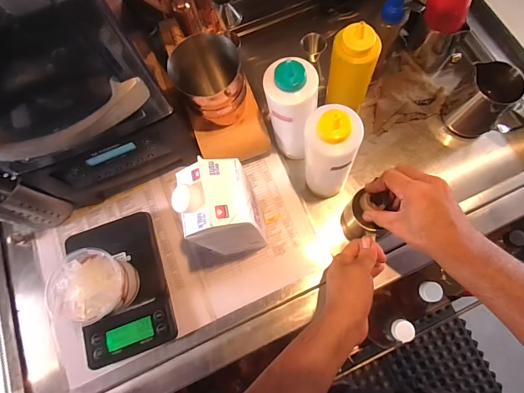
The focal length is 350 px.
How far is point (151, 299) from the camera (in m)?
0.492
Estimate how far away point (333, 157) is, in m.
0.451
